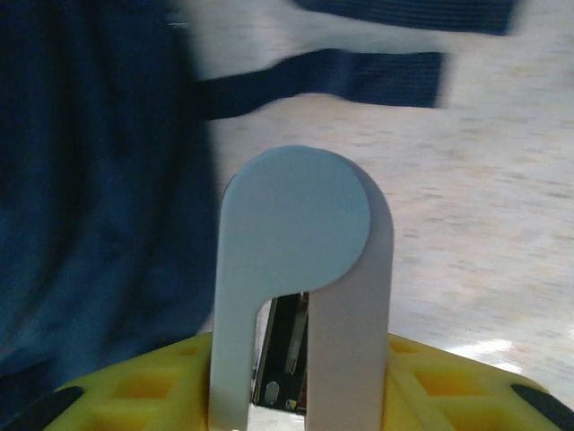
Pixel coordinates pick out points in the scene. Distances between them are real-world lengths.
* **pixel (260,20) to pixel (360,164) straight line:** 10.0 cm.
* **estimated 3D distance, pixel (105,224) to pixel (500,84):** 18.9 cm.
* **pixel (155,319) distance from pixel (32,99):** 12.0 cm.
